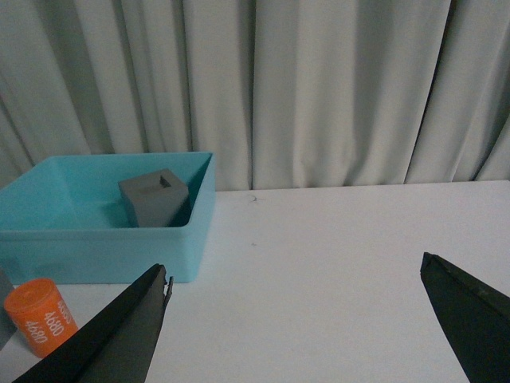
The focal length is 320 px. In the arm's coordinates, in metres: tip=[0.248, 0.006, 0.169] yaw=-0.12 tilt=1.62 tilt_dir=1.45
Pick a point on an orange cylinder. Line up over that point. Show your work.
Orange cylinder: pixel (36, 307)
Going straight down, the gripper lands: below the picture
Error right in the picture ≈ -0.236 m
Error up in the picture ≈ 0.151 m
Picture right, in the arm's axes = (cos(yaw), sin(yaw)) = (cos(-0.12), sin(-0.12)) = (0.993, -0.120)
Picture up, in the arm's axes = (-sin(yaw), cos(yaw)) = (0.120, 0.993)
Move = error right × picture right + error up × picture up = -0.236 × (0.993, -0.120) + 0.151 × (0.120, 0.993) = (-0.216, 0.178) m
New position = tip + move = (0.248, 0.006) + (-0.216, 0.178) = (0.032, 0.184) m
Length of the move = √((-0.216)² + 0.178²) = 0.280 m
Already lined up (within 0.02 m)? 0.280 ≥ 0.02, so no
